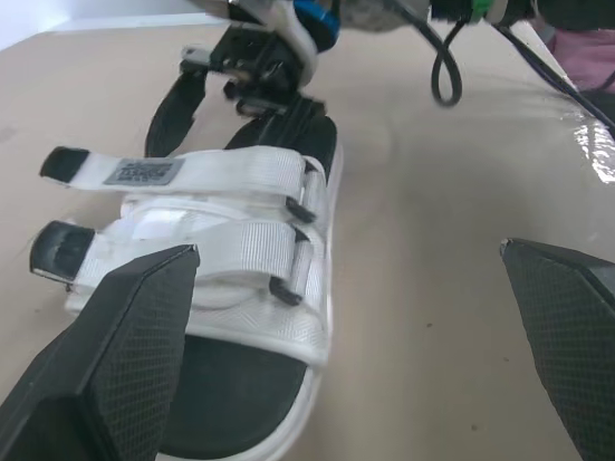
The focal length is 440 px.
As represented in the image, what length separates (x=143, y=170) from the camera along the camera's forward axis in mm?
242

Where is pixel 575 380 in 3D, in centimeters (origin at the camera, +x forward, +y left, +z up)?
(7.3, -4.6, -2.6)

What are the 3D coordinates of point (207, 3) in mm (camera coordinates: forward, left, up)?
(248, 56, 127)

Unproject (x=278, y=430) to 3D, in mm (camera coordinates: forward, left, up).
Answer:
(159, 11, -73)

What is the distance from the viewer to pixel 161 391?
76 mm

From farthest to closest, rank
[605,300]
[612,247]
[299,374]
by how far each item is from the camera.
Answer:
[612,247]
[299,374]
[605,300]

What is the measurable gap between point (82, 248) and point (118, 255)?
0.057 ft

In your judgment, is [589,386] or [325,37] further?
[325,37]

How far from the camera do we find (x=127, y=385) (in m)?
0.066

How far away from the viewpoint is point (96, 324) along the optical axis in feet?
0.212

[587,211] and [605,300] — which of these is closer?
[605,300]

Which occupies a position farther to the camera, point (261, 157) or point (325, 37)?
point (325, 37)

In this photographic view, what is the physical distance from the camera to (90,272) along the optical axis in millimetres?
195

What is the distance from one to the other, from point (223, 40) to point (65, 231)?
0.512 ft

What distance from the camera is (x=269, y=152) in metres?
0.223

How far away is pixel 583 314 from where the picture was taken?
0.071 m

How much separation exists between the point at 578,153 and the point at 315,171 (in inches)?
8.78

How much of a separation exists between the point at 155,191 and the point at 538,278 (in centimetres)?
19.3

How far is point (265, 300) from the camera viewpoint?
0.182 metres

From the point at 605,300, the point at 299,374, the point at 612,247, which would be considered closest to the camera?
the point at 605,300

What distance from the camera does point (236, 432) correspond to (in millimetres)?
154

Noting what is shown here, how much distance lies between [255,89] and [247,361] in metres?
0.189
